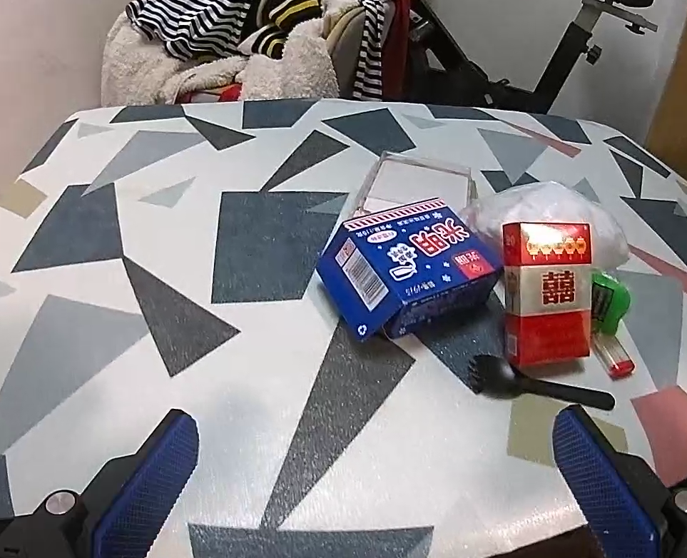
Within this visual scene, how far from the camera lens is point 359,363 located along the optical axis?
10.38 inches

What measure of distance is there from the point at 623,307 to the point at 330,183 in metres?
0.285

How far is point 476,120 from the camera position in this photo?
58.8 cm

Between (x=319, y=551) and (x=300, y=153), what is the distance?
0.393m

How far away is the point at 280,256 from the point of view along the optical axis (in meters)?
0.335

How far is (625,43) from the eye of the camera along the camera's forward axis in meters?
0.964

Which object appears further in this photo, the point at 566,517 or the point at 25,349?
the point at 25,349

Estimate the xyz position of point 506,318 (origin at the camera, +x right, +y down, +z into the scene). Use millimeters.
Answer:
(102, 25, 261)

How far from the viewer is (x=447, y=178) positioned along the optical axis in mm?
428

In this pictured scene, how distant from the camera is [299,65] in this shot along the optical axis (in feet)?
2.242

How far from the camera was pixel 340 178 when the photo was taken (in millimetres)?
428

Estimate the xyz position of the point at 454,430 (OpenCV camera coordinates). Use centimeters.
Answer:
(6.2, 8.5, 23.0)

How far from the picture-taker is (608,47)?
3.293 ft

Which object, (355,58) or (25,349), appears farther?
(355,58)

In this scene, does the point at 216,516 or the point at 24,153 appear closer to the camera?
the point at 216,516

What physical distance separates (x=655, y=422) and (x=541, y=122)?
540mm

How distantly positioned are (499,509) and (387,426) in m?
0.078

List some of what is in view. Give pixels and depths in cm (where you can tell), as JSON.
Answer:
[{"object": "blue carton", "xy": [411, 274], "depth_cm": 26.4}, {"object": "exercise bike", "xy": [563, 62], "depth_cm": 91.4}, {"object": "clear lid", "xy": [419, 181]}, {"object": "red cigarette box", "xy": [551, 302], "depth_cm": 24.7}, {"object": "white bag", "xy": [554, 213]}, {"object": "green lighter", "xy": [611, 302], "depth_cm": 25.8}]
